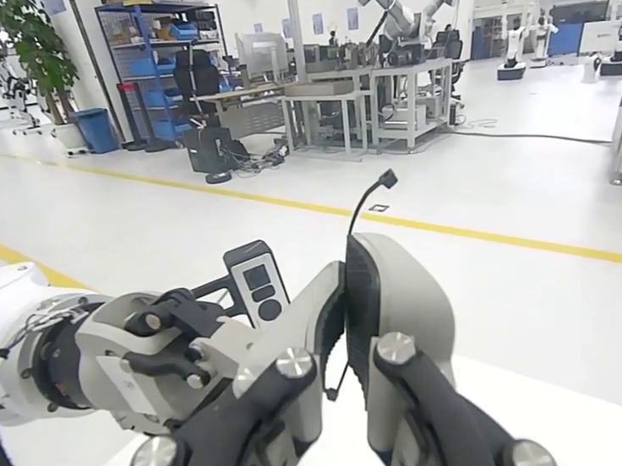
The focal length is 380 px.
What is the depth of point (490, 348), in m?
1.47
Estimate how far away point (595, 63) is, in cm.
515.4
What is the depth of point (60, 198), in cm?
351.4
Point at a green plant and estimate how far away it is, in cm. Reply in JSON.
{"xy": [17, 13], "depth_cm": 410.9}
